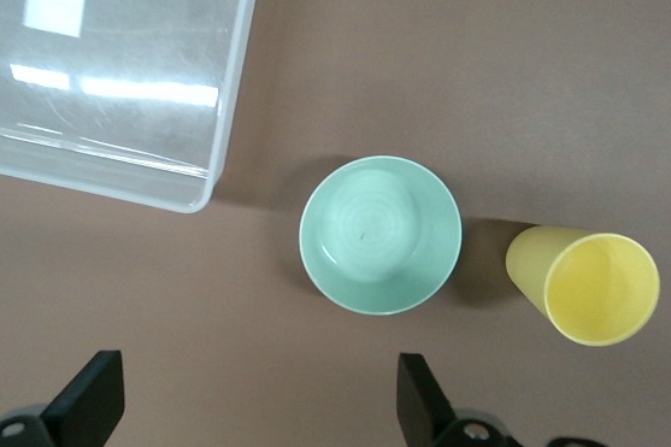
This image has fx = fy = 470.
> To centre the yellow cup in the next shot, should the wrist yaw right or left?
right
> A crop window starts centred on the image; to move it farther from the yellow cup, should it slide right or left?
left
